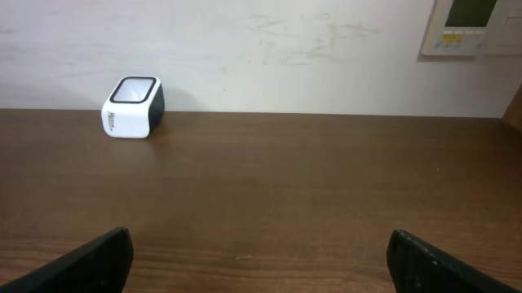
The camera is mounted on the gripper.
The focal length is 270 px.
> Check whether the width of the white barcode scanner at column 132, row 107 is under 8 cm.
Nope.
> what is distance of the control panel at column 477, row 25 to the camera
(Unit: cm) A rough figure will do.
52 cm.
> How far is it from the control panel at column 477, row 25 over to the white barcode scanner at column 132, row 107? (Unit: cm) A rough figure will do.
68 cm.
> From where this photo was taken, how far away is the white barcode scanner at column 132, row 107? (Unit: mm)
488 mm.
